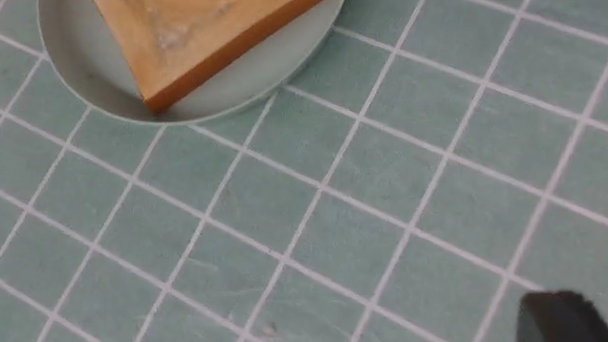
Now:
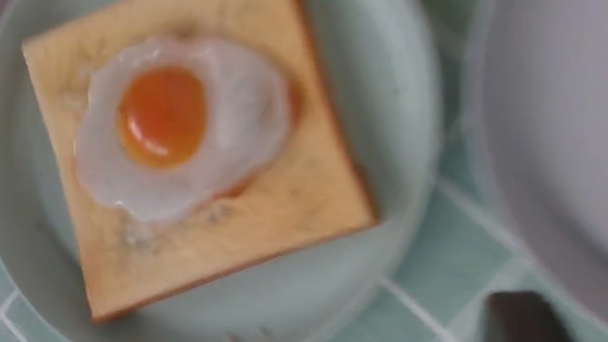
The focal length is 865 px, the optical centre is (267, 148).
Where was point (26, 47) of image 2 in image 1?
out of view
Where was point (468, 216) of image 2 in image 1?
out of view
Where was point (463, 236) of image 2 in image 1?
out of view
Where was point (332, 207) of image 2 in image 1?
out of view
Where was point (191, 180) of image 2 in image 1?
out of view
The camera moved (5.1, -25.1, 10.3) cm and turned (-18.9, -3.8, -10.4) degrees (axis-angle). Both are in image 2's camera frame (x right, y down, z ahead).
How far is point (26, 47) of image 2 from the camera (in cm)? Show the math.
Match in image 1: out of view, so can't triangulate
Depth ≈ 35.4 cm
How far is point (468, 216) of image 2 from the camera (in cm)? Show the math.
Match in image 1: out of view, so can't triangulate
Depth ≈ 31.8 cm
